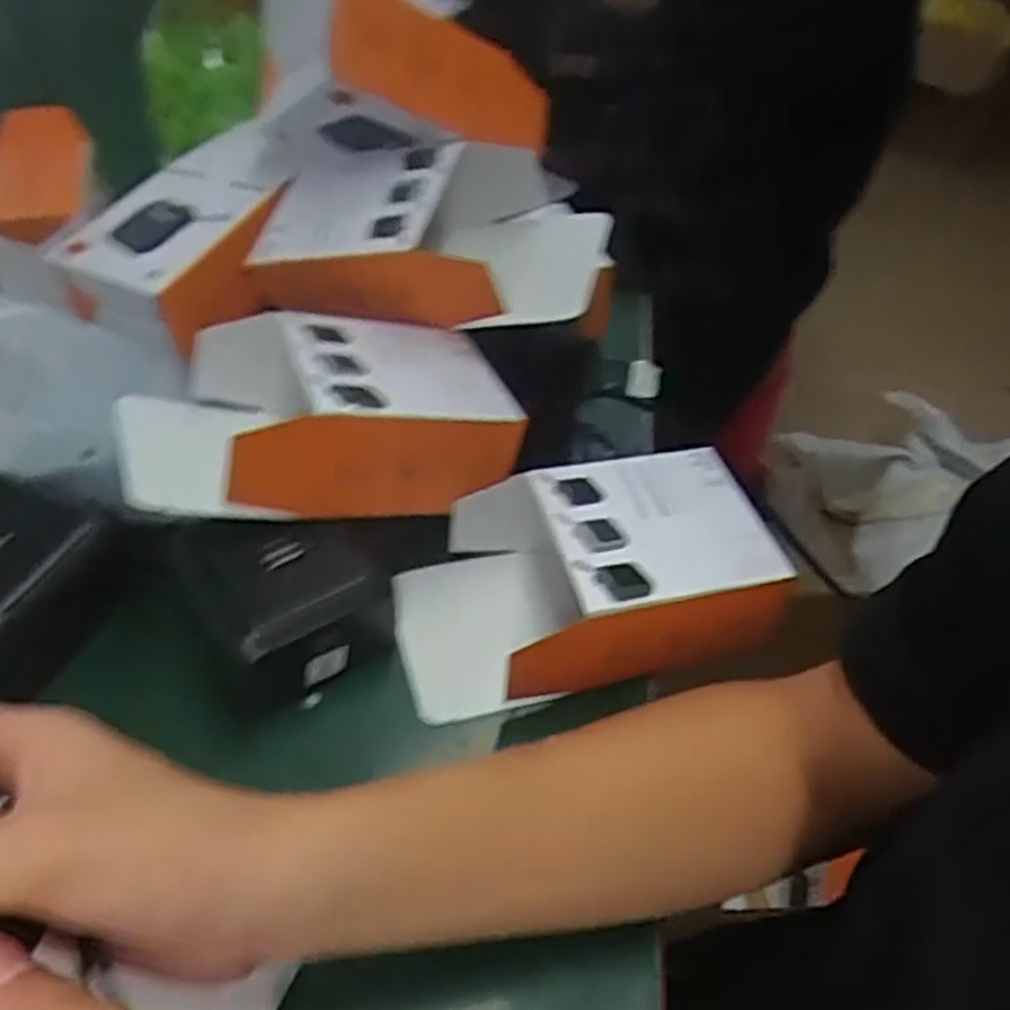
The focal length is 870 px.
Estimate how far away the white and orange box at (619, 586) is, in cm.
45.1
